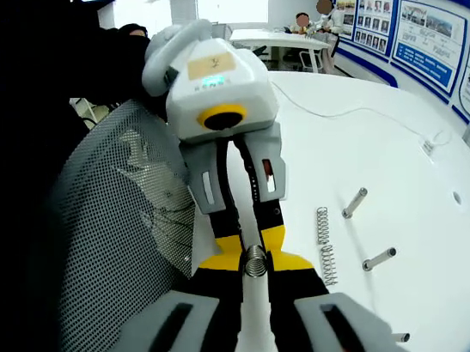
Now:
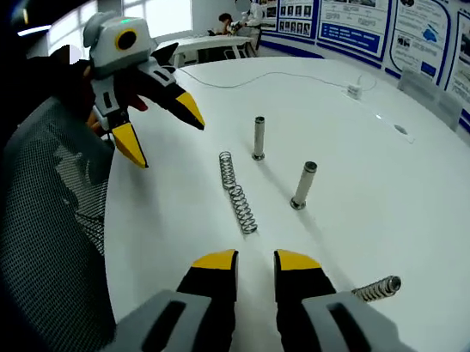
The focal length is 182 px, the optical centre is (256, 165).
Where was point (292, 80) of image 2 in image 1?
[377, 118]
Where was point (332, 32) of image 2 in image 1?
[407, 54]
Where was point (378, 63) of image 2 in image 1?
[446, 99]
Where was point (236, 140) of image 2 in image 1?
[330, 191]
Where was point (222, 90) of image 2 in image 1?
[314, 118]
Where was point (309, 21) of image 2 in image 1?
[386, 37]
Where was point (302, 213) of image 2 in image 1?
[368, 274]
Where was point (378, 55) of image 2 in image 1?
[448, 90]
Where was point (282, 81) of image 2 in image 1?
[368, 118]
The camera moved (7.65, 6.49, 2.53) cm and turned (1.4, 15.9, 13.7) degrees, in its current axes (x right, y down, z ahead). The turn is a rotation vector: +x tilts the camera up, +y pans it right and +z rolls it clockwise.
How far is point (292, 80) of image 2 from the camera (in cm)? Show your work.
Match in image 1: (377, 118)
Lens distortion: too large to triangulate
Depth ~ 50.6 cm
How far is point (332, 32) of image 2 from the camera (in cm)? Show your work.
Match in image 1: (407, 54)
Lens distortion: too large to triangulate
Depth ~ 196.0 cm
